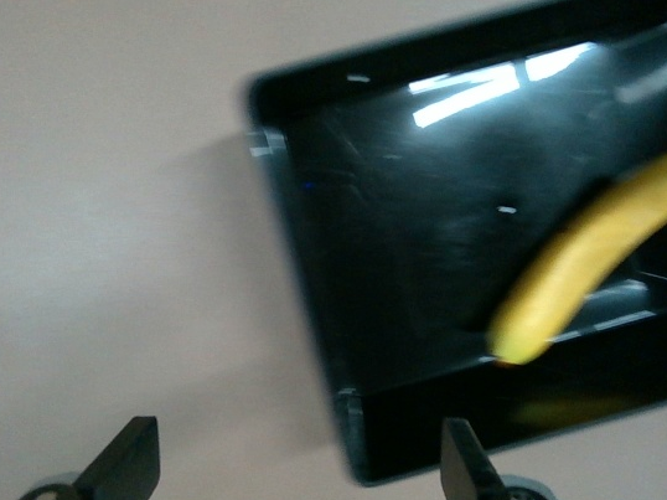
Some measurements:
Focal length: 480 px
(1) How far apart are the tray at pixel [357, 330] and point [207, 486] in real space, point to point? Use a full sentence.
Solution: The Euclidean distance from the tray at pixel [357, 330] to point [207, 486] measures 17.8 centimeters.
(2) Is point [324, 450] less than 20 centimeters from the camera?
Solution: no
(3) If I'm looking through this camera, how far away is the banana at pixel [594, 257]? Use a full sentence.
Solution: Relative to the camera, the banana at pixel [594, 257] sits at a depth of 33.2 centimeters.
